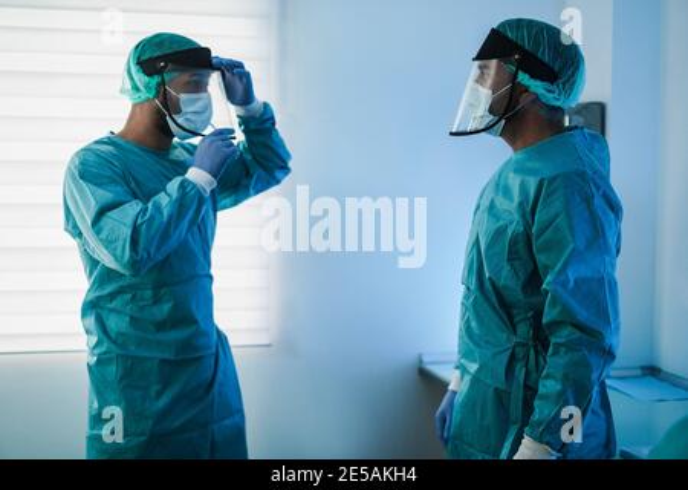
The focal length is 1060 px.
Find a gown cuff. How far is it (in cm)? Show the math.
Location: (534, 450)
Opposite edges: (519, 447), (557, 454)
Size in the image = √((557 - 519)² + (454 - 447)²) = 39 px
Physical size ≈ 7.9 cm
Depth = focal length × physical size / size in the image = 1060 × 7.9 / 39 = 214.7 cm
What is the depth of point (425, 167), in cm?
317.3
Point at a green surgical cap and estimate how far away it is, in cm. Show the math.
Location: (551, 55)
Opposite edges: (520, 19), (577, 103)
Size in the image = √((577 - 520)² + (103 - 19)²) = 102 px
Physical size ≈ 22.3 cm
Depth = focal length × physical size / size in the image = 1060 × 22.3 / 102 = 231.7 cm
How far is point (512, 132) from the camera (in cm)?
239.3
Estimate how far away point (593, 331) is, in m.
2.132
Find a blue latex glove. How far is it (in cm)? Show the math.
Location: (445, 417)
Opposite edges: (442, 443), (450, 389)
Size in the image = √((450 - 442)² + (443 - 389)²) = 55 px
Physical size ≈ 12.7 cm
Depth = focal length × physical size / size in the image = 1060 × 12.7 / 55 = 244.8 cm
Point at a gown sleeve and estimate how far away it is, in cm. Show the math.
Location: (127, 215)
Opposite edges: (64, 192), (185, 235)
Size in the image = √((185 - 64)² + (235 - 192)²) = 128 px
Physical size ≈ 28.3 cm
Depth = focal length × physical size / size in the image = 1060 × 28.3 / 128 = 234.4 cm
